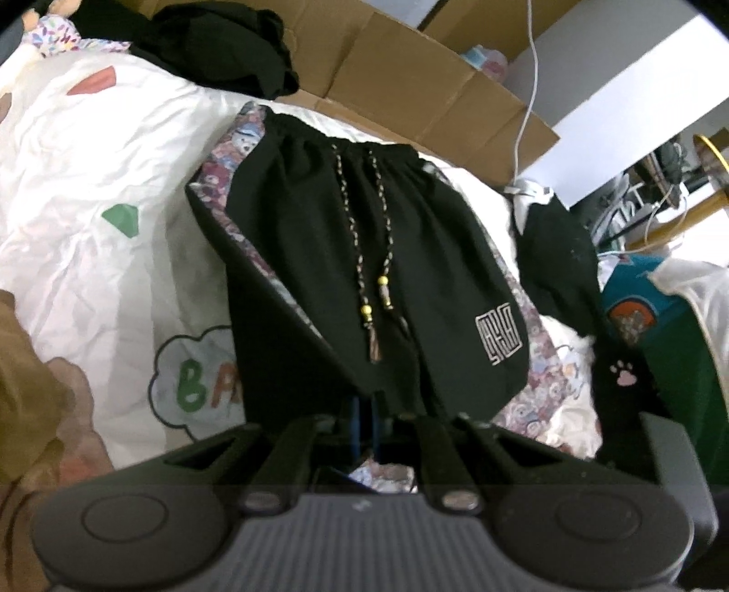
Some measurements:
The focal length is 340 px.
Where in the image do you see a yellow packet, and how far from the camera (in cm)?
I don't see the yellow packet anywhere in the frame.
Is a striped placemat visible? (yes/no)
No
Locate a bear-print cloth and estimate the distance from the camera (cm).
x=218, y=168, 31.0 centimeters
